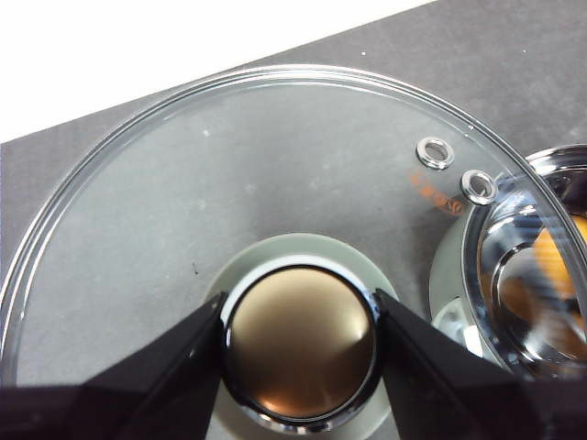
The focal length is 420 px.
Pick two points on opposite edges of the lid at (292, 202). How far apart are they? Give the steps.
Actual span ≈ 20.5 cm
Opposite edges: (20, 251), (524, 161)
Apparent span = √((524 − 20)² + (251 − 161)²) = 512 px
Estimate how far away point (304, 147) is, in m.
0.57
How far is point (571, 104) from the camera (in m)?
0.54
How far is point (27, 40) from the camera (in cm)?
48.3
